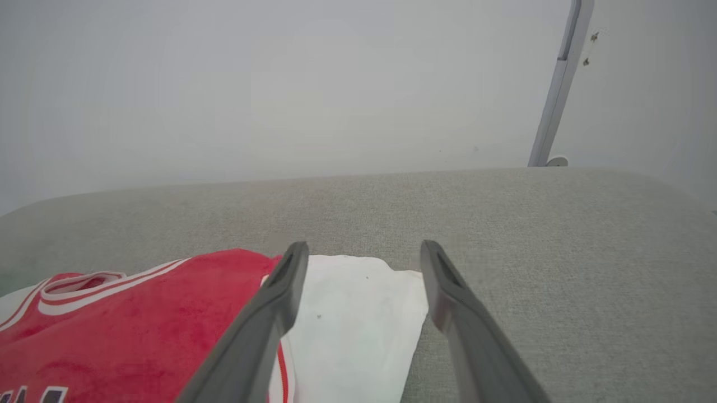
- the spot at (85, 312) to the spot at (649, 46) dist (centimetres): 81.0
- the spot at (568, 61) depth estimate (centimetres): 47.2
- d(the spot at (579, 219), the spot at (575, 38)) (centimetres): 36.6
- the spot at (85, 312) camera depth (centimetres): 17.4
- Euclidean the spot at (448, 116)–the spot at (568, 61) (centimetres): 22.7
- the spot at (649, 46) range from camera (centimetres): 45.1
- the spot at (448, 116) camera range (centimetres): 49.4
